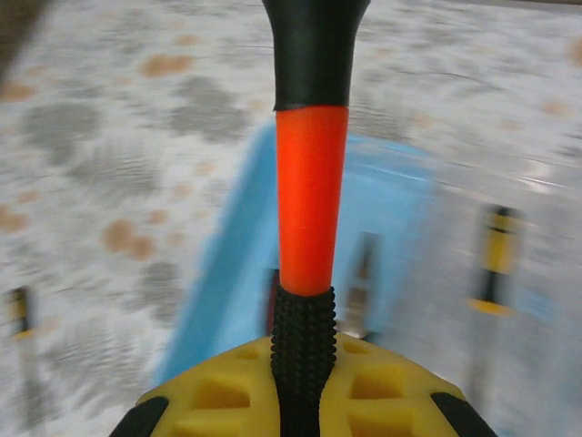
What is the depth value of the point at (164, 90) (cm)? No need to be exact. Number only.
47
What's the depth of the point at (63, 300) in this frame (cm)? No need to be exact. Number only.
42
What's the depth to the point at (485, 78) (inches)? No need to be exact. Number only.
14
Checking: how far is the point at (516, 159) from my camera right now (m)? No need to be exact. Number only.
0.32
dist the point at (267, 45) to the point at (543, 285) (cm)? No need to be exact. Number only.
39
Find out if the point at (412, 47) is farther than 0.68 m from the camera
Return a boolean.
false
